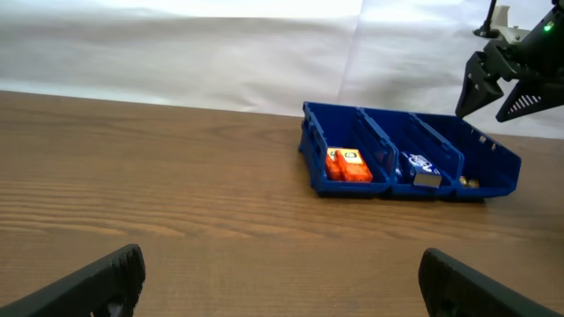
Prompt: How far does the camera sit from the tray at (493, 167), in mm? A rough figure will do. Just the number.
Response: 421

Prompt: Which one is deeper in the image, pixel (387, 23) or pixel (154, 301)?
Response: pixel (387, 23)

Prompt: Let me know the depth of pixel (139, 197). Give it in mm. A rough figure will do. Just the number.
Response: 345

